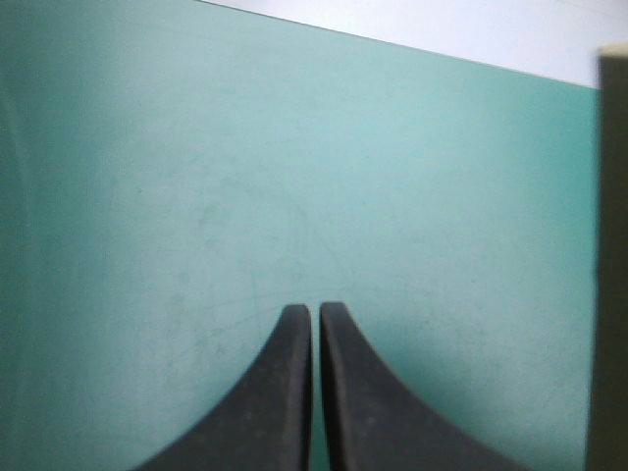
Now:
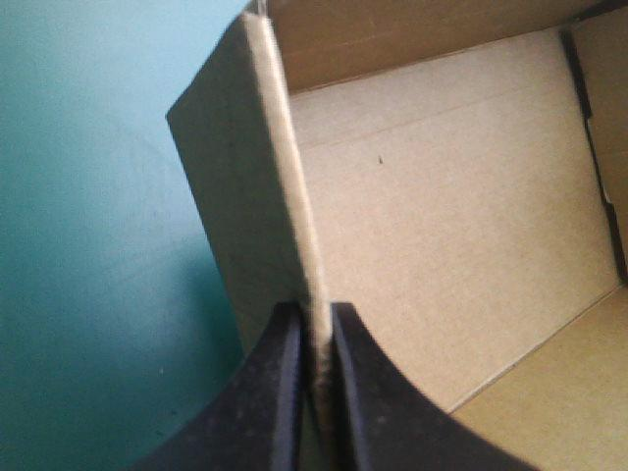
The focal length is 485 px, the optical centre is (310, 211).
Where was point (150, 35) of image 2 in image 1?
[303, 154]
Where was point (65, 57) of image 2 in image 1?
[246, 156]
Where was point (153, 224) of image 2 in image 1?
[293, 284]
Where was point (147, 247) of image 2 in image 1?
[287, 300]
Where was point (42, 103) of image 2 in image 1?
[228, 183]
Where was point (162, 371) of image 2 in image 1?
hidden
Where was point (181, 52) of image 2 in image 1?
[322, 169]
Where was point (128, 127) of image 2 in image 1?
[282, 211]
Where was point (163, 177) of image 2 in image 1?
[303, 251]
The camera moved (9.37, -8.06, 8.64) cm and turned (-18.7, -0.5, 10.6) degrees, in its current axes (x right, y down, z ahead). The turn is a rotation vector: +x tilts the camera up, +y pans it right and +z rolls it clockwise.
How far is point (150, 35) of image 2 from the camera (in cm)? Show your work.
In image 1: (303, 154)
Lens distortion: small
With the camera's turn undone = (303, 154) rotated by (18.7, 0.5, -10.6) degrees = (280, -16)
Shift in x = 280 − 150 = 130 px
Pixels from centre = 280 − 310 = -30 px
Depth = (focal length × move right − pixels from centre × move ahead) ÷ shift = (485 × 9.37 − (-30) × 8.64) ÷ 130 = (4544.45 − (-259.2)) ÷ 130 = 4803.65 ÷ 130 = 37.0 cm
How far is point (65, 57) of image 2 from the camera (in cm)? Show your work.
In image 1: (246, 156)
Lens distortion: small
With the camera's turn undone = (246, 156) rotated by (18.7, 0.5, -10.6) degrees = (219, -1)
Shift in x = 219 − 65 = 154 px
Pixels from centre = 219 − 310 = -91 px
Depth = (focal length × move right − pixels from centre × move ahead) ÷ shift = (485 × 9.37 − (-91) × 8.64) ÷ 154 = (4544.45 − (-786.24)) ÷ 154 = 5330.69 ÷ 154 = 34.6 cm
